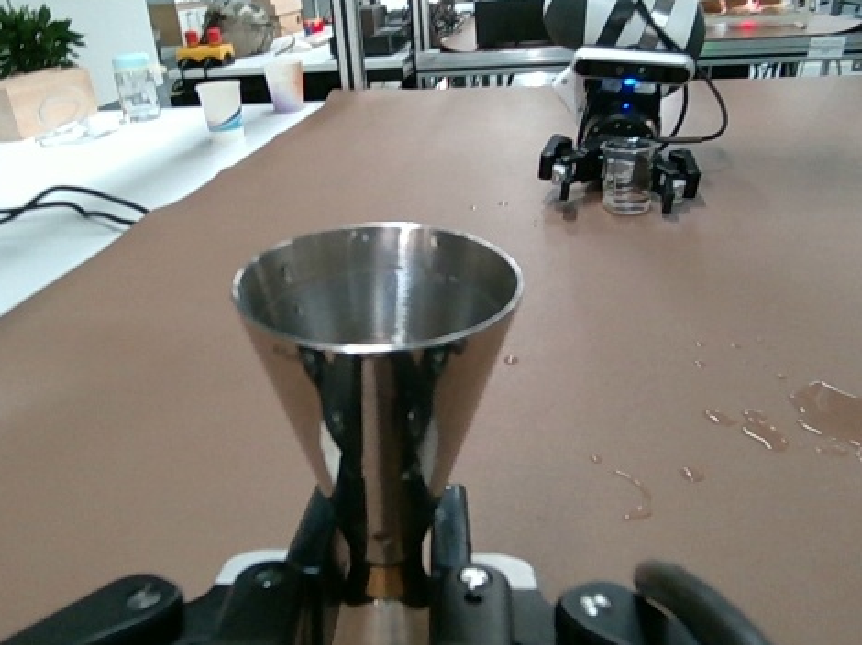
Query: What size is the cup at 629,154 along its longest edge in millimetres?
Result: 69 millimeters
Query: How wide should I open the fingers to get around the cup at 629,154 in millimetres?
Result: 43 millimeters
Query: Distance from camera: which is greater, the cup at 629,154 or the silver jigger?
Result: the cup
